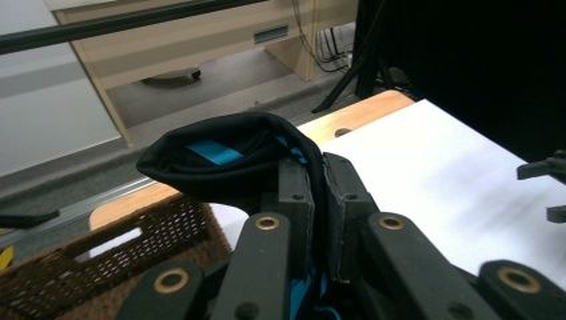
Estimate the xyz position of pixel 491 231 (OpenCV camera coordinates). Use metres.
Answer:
(0.355, 0.121, 0.489)

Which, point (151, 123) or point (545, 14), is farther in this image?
point (151, 123)

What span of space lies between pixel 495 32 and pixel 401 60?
60.0 cm

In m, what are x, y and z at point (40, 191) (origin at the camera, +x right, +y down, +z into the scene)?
(-1.129, 0.145, 1.336)

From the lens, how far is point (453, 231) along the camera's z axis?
19.25 inches

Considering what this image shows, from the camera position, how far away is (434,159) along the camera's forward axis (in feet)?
1.985

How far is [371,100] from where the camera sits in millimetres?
785

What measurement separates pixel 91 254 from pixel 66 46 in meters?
1.041

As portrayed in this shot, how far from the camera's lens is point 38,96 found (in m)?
1.165

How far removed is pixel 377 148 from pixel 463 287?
0.603 meters

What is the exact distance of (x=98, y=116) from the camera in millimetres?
1336

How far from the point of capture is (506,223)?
0.500 metres

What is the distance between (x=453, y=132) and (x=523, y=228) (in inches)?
9.89

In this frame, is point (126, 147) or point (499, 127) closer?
point (499, 127)

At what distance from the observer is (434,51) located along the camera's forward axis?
144.5 cm

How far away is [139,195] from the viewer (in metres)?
0.560

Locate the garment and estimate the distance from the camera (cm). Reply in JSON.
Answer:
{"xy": [220, 156], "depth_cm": 12.6}

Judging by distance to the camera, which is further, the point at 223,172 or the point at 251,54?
the point at 251,54
